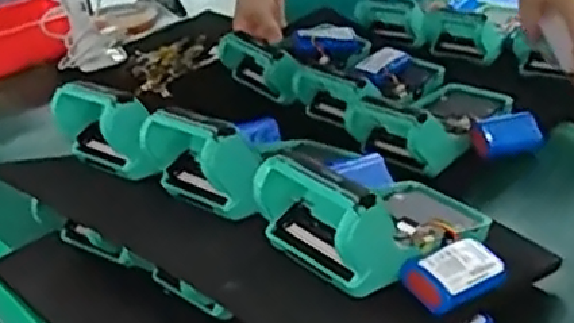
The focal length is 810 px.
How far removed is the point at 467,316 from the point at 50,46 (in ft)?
2.42

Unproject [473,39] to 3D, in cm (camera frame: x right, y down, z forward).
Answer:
(21.6, -14.1, 93.0)

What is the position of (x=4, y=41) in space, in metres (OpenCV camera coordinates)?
(-0.365, -0.156, 1.046)

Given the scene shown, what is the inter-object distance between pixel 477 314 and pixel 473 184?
8.48 inches

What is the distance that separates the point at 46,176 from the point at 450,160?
0.34m

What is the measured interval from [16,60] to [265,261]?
69.3cm

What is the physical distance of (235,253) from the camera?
0.49 meters

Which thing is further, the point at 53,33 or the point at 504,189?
the point at 53,33

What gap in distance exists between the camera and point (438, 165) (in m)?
0.70

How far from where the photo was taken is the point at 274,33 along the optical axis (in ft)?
3.17

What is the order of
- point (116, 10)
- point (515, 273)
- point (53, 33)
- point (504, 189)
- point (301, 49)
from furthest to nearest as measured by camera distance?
1. point (116, 10)
2. point (53, 33)
3. point (301, 49)
4. point (504, 189)
5. point (515, 273)

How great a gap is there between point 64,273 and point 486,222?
328 millimetres

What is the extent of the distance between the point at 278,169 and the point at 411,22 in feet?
1.85

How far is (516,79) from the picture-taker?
973 millimetres

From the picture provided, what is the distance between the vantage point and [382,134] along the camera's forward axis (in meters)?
0.73

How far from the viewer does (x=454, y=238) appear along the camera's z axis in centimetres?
50.8

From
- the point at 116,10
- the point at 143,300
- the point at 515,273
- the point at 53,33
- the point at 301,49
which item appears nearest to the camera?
the point at 515,273

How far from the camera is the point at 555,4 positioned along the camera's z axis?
0.75 metres

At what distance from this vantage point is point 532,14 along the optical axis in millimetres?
770

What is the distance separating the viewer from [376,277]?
462mm

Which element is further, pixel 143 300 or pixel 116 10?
pixel 116 10

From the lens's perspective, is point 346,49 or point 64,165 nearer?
point 64,165

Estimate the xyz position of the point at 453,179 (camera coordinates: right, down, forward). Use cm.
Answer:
(14.6, 1.5, 70.6)
